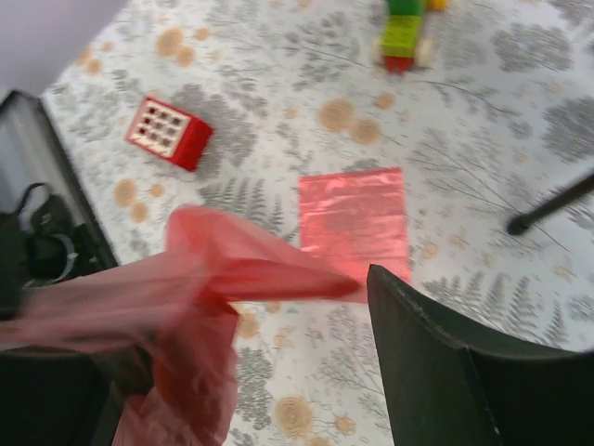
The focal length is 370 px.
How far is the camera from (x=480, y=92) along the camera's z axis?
0.359 m

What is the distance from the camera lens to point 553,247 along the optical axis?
32.0cm

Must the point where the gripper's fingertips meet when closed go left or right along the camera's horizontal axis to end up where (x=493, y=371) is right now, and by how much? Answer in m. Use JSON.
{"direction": "right", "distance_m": 0.032}

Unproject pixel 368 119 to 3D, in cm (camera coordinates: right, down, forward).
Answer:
(7.8, -11.7, 39.5)

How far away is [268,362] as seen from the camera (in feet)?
1.293

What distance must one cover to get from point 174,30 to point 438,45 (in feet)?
1.178

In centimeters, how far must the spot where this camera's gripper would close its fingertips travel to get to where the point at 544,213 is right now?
23.1

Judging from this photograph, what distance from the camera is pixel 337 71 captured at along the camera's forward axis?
0.415 metres

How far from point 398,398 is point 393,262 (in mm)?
266

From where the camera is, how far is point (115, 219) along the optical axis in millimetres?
497

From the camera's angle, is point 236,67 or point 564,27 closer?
point 564,27

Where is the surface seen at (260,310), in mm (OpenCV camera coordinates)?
(-41, 93, 405)

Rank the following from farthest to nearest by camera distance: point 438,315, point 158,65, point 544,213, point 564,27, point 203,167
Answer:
point 158,65 → point 203,167 → point 564,27 → point 544,213 → point 438,315

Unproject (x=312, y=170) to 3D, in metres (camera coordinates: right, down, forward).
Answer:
(0.017, -0.063, 0.409)

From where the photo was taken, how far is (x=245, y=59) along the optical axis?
461 mm

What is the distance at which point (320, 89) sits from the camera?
0.419 m

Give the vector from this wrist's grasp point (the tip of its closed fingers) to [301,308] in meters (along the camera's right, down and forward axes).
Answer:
(0.005, 0.068, 0.241)

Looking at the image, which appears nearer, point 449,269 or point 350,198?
point 449,269

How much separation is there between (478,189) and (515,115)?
79 mm

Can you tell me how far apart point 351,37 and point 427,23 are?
3.25 inches

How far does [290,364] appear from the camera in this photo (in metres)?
0.385

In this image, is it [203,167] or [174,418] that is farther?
[203,167]

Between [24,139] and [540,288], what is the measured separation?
74.5 cm

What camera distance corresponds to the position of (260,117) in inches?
17.37

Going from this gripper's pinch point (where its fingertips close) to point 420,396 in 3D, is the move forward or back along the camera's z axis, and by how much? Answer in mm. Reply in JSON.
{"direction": "back", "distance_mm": 62}

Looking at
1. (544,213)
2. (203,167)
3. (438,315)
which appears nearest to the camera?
(438,315)

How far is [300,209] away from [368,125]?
0.383 feet
